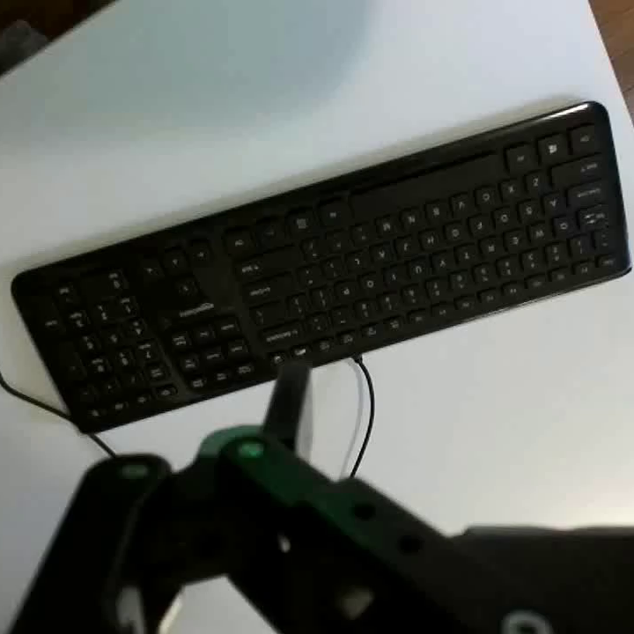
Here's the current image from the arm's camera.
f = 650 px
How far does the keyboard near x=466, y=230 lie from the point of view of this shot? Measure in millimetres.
479 millimetres
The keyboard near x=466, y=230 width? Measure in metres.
0.133 metres
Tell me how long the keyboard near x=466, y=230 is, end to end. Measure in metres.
0.449 metres
